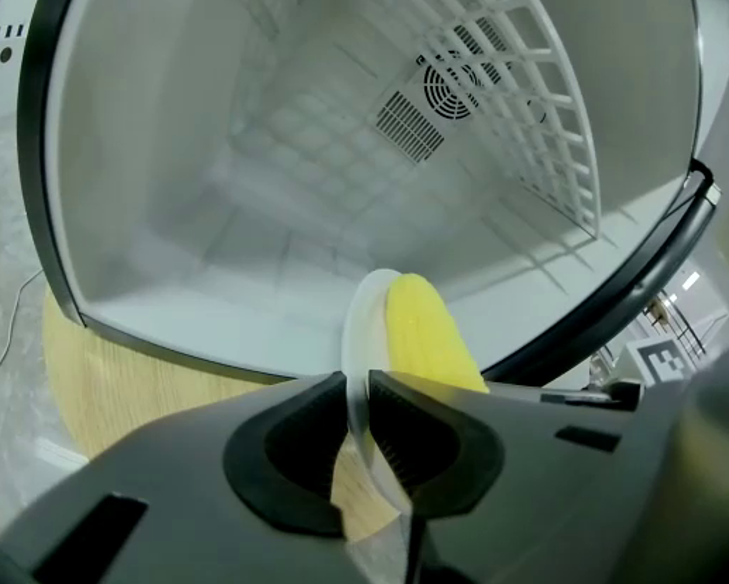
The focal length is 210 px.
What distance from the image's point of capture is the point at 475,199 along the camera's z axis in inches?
11.87

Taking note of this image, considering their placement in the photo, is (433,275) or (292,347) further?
(433,275)

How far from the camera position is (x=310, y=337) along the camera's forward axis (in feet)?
0.57

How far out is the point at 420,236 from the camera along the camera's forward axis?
1.115ft

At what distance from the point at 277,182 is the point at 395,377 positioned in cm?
25.2

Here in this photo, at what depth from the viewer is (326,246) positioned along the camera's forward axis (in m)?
0.27

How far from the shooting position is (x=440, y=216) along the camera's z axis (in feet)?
1.04

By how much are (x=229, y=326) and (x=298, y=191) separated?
0.19 m

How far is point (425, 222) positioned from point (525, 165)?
0.537 feet

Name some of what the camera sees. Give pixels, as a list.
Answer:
- corn (426, 332)
- white wire shelf (506, 52)

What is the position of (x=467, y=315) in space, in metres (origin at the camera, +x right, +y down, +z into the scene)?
(0.149, 0.035, 0.294)

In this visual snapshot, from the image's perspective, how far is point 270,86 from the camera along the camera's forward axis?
15.0cm

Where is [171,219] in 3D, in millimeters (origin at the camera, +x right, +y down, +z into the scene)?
(-152, -54, 125)

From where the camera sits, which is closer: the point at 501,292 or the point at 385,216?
the point at 501,292

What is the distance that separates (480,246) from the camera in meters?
0.30

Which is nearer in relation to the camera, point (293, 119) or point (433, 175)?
point (293, 119)

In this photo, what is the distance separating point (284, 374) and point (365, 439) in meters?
0.07

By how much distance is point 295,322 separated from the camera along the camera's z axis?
0.564ft
